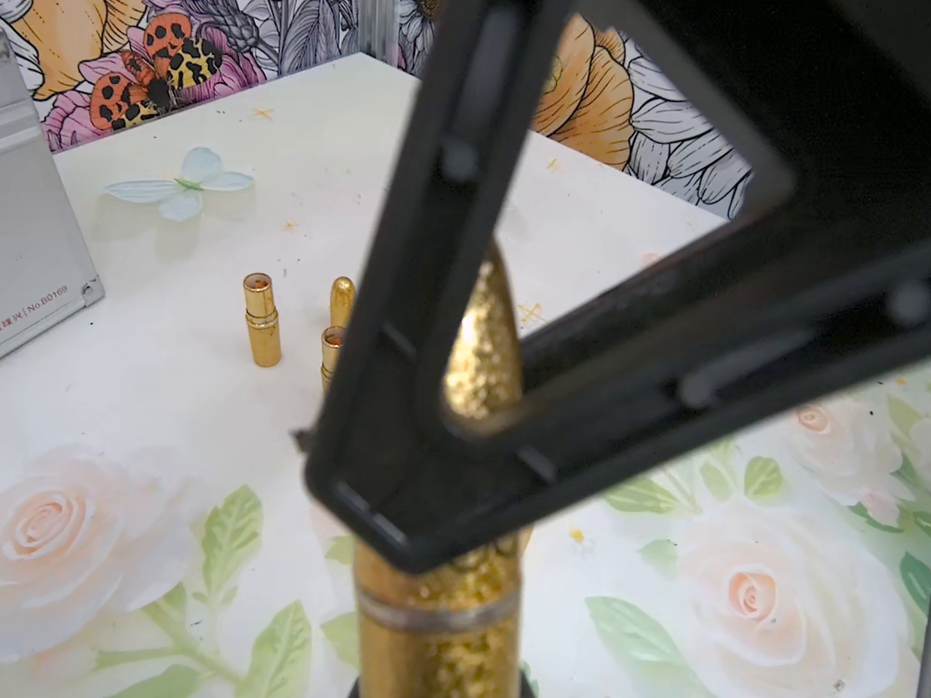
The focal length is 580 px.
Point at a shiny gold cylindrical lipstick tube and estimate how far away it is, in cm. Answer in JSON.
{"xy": [259, 290], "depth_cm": 34.3}
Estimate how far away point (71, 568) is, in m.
0.28
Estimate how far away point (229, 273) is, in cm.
44.0
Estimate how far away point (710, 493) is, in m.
0.35
